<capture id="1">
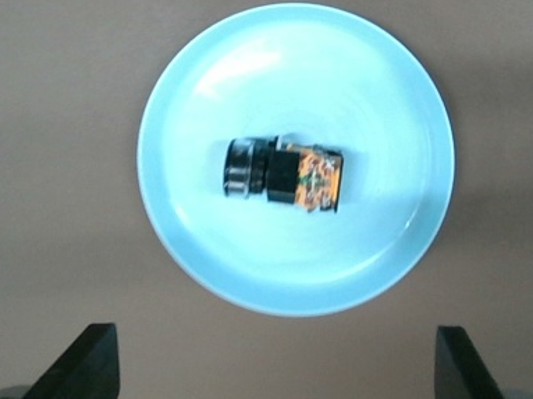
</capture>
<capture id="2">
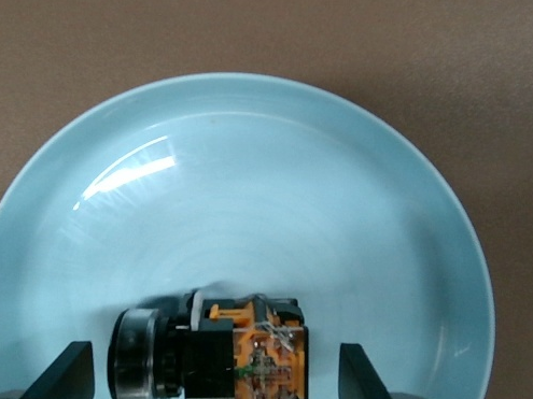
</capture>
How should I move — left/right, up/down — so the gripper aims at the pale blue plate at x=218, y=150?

About 2 millimetres right and 84 millimetres up.

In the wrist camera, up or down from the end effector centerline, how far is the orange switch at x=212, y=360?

Just 15 millimetres up.

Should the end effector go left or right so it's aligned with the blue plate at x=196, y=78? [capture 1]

It's left for the blue plate at x=196, y=78.

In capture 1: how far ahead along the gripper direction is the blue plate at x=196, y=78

162 millimetres ahead.

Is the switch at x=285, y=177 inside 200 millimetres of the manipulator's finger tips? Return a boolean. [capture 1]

true

